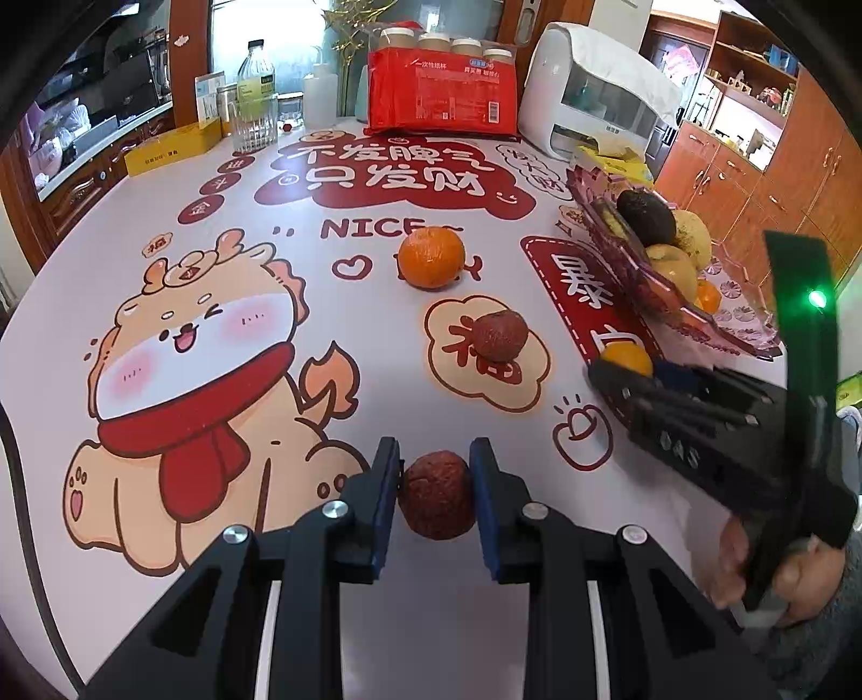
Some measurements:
The mandarin has a width of 45 millimetres.
Looking at the rough dark-red fruit and the white appliance, the one further back is the white appliance.
From the viewpoint of this photo, the mandarin is 202 millimetres away.
